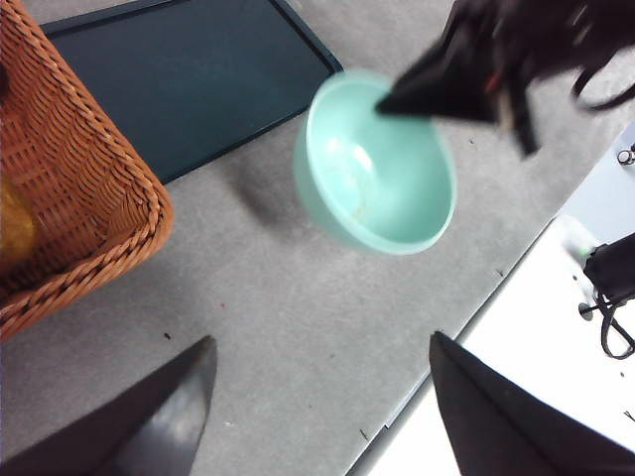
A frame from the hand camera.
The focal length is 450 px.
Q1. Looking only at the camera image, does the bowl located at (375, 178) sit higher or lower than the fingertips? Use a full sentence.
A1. The bowl located at (375, 178) is higher in the camera image.

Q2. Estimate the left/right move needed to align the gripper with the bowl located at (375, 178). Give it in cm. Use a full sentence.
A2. In the left-right direction, the bowl is displaced from the claw by 4.1 cm right.

